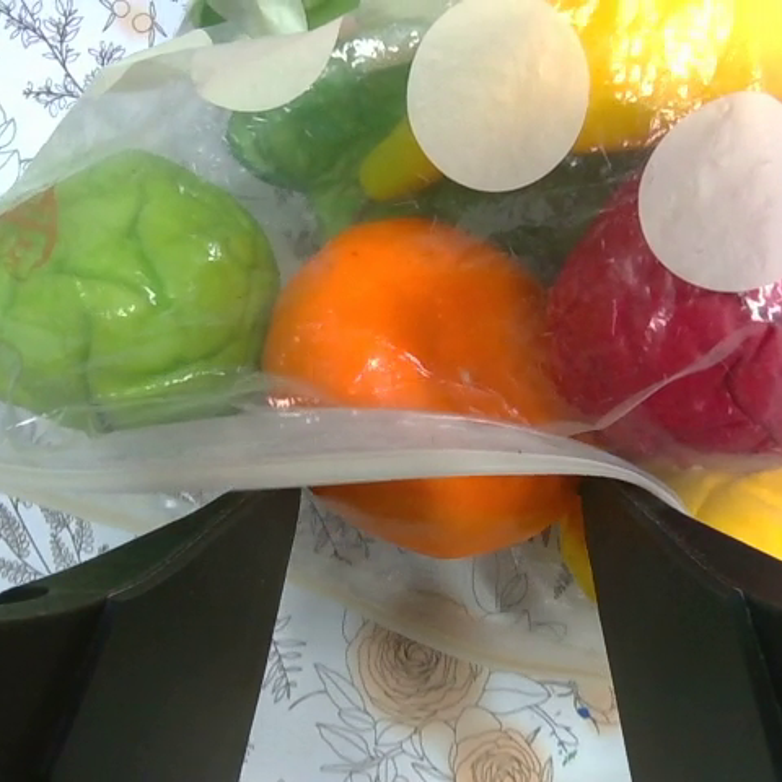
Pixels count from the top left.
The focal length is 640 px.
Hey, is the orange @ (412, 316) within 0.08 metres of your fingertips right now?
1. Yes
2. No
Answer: 1. Yes
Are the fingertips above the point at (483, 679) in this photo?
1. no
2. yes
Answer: 2. yes
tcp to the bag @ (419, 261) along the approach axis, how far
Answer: 13 millimetres
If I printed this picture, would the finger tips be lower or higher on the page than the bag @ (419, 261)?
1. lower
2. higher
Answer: 1. lower
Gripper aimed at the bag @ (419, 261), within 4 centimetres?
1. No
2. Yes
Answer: 1. No
